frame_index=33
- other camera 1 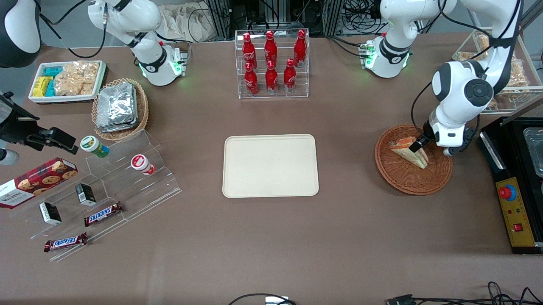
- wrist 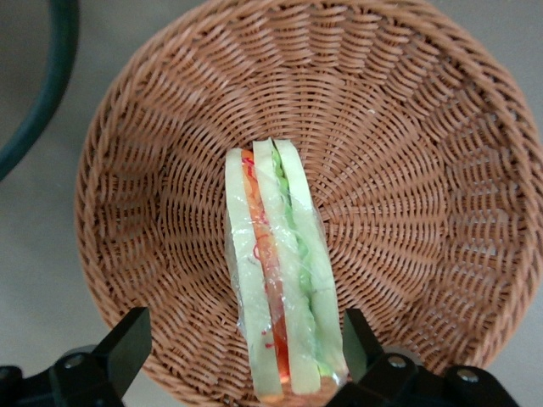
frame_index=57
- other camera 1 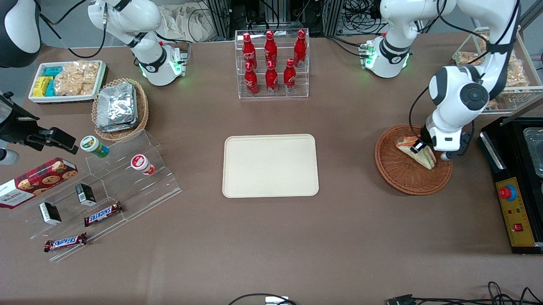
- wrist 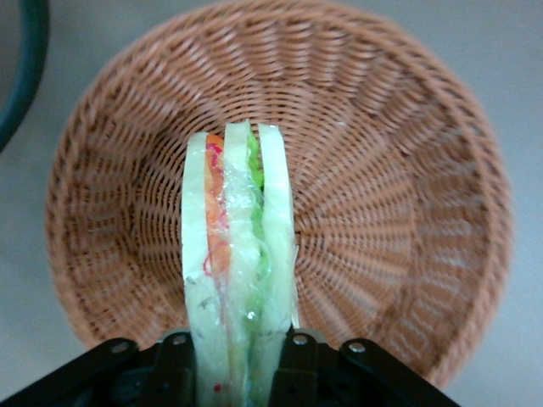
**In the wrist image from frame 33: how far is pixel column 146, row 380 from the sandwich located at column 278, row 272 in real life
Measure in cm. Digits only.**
20.8

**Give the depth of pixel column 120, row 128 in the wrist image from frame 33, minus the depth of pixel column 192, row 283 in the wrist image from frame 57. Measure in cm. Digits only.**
8.4

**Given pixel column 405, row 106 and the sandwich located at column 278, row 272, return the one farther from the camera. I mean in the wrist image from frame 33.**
pixel column 405, row 106

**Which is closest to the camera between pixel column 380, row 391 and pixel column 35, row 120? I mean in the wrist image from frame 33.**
pixel column 380, row 391

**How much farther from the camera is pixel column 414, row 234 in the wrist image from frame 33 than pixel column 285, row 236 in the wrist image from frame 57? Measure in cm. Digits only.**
10.2

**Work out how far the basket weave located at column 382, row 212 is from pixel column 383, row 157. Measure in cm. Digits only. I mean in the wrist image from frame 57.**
3.9

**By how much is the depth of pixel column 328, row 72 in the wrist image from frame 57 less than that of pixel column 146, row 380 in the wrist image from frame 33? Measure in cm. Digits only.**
7.5

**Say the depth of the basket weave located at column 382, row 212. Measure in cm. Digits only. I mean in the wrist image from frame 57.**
23.8

